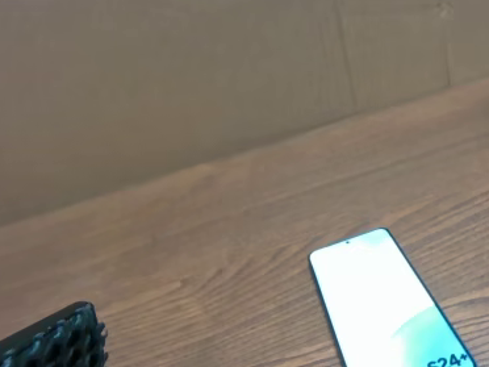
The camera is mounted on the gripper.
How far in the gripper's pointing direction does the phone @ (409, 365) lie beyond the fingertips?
113 mm
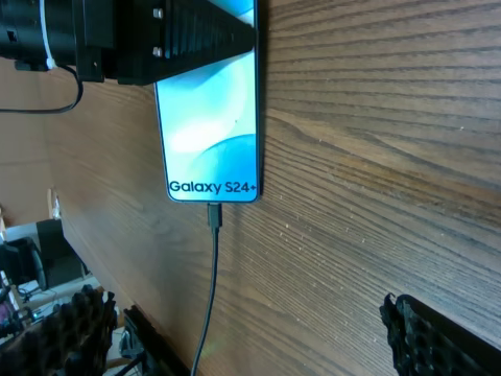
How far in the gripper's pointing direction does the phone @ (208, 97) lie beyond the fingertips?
176 mm
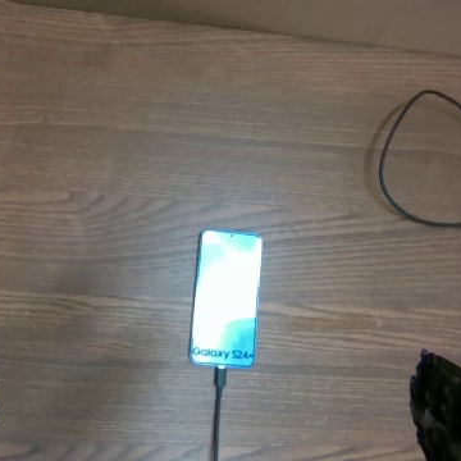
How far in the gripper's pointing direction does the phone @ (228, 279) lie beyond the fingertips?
351 mm
